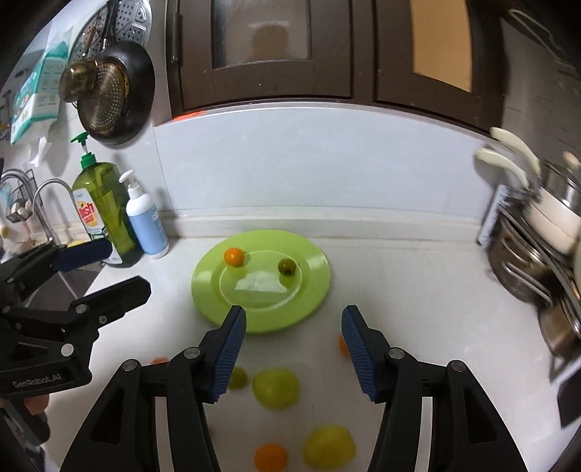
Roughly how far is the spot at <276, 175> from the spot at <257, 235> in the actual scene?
approx 120 mm
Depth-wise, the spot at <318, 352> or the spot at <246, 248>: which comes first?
The spot at <318, 352> sits closer.
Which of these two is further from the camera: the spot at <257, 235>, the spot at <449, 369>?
Looks like the spot at <257, 235>.
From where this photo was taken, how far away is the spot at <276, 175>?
The depth is 385 mm.
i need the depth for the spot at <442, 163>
It's 339 mm away.
